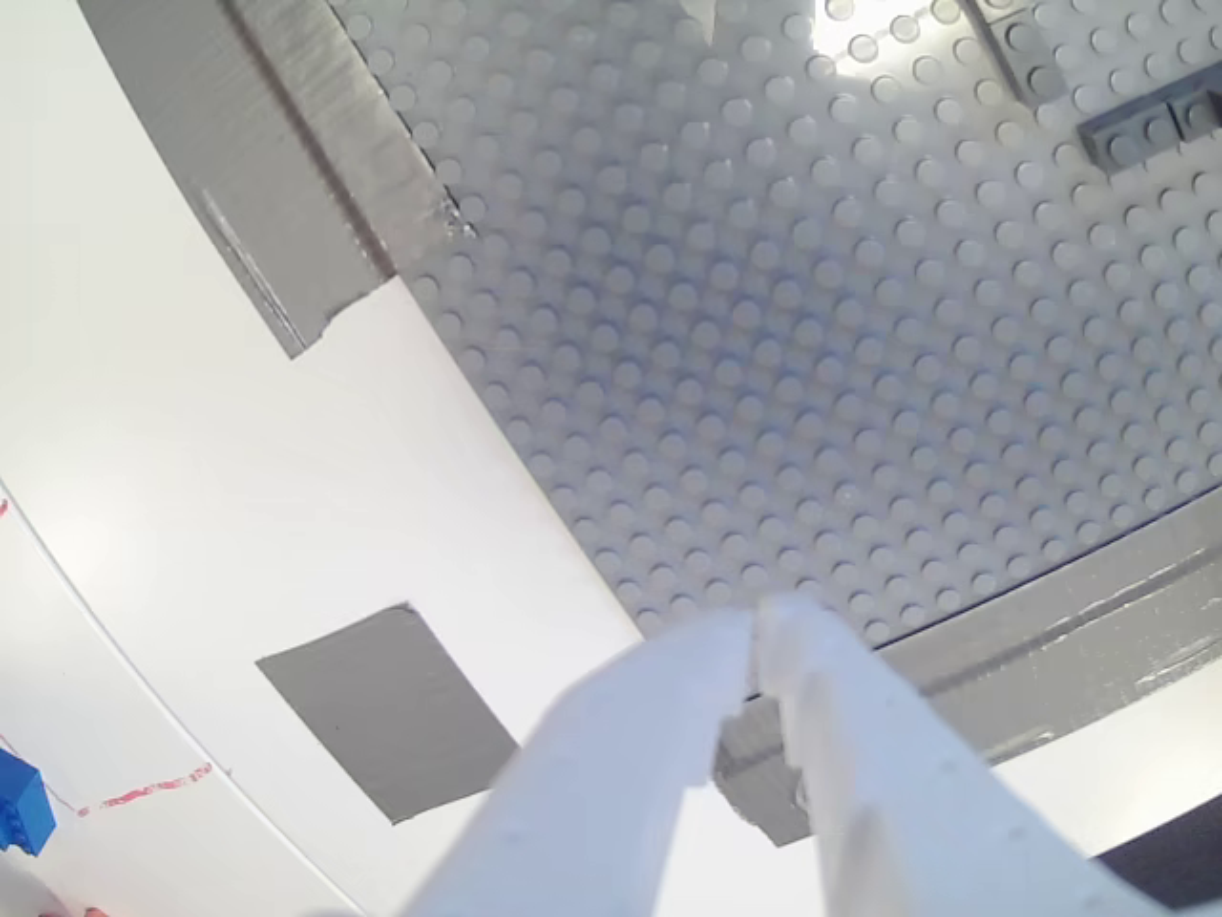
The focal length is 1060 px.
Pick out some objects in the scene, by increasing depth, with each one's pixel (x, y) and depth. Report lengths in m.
- gray duct tape piece: [294, 163]; 0.180 m
- gray lego baseplate: [795, 295]; 0.181 m
- gray duct tape piece: [1041, 661]; 0.211 m
- gray duct tape piece: [380, 694]; 0.233 m

